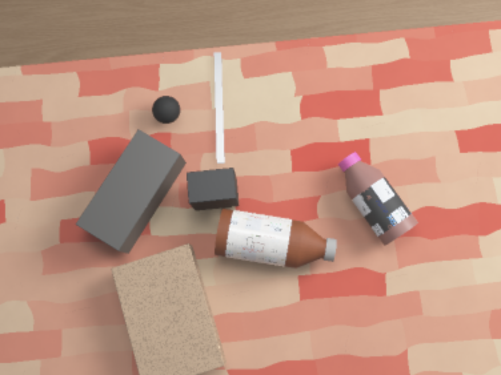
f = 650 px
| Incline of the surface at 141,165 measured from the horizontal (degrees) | 0 |
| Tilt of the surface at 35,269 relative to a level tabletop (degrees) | 0 |
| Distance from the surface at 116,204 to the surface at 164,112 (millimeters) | 144 |
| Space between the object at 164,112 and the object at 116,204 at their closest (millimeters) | 28 |
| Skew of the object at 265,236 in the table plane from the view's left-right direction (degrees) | 10 |
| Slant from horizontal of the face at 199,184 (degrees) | 0 |
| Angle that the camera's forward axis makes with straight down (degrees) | 9 |
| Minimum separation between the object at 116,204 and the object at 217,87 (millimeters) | 43 |
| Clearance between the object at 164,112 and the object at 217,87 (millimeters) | 50 |
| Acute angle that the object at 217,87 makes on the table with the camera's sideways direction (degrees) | 88 |
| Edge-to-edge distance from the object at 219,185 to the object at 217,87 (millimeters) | 23 |
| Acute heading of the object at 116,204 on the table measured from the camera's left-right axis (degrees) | 59 |
